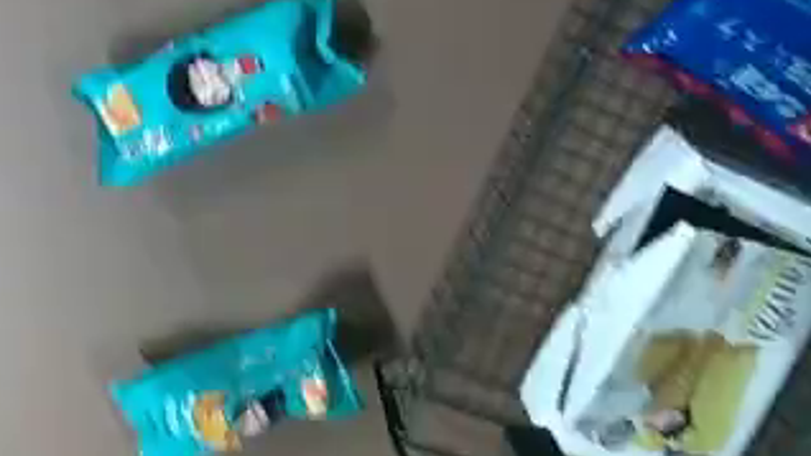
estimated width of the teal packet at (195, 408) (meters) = 0.049
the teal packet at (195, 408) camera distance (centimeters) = 47.6
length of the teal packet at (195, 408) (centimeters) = 10.9
